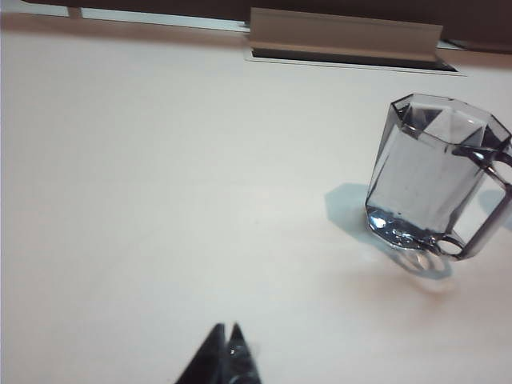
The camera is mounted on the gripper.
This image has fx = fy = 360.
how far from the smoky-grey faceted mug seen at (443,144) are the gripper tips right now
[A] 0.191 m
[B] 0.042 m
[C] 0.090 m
A

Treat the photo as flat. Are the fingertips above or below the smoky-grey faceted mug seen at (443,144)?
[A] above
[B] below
B

